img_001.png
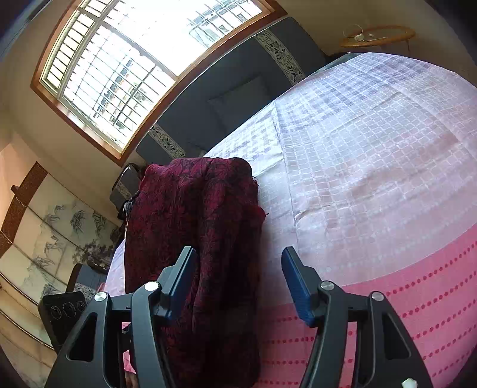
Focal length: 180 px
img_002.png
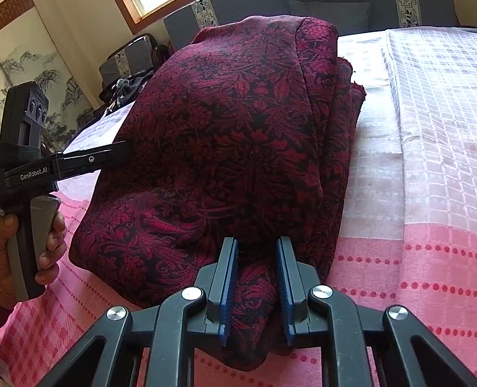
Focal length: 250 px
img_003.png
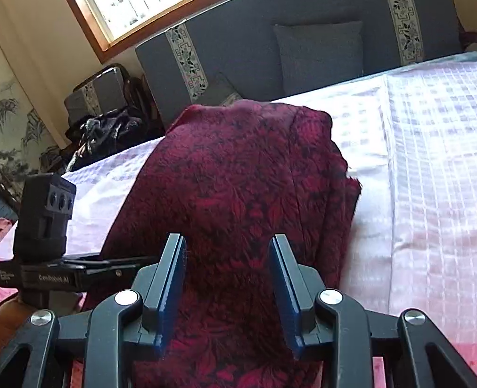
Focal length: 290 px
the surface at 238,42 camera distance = 114.2 centimetres.
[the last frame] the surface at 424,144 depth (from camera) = 26.8 centimetres.
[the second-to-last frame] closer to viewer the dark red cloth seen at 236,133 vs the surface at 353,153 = The dark red cloth seen at 236,133.
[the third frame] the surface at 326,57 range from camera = 97.6 centimetres.
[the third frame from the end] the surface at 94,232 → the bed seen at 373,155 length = 232.8 centimetres.
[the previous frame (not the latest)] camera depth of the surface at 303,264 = 9.6 centimetres.
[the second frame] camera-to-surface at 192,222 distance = 13.9 centimetres.
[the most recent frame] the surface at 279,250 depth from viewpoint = 10.8 centimetres.
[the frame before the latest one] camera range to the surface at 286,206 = 12.3 centimetres.
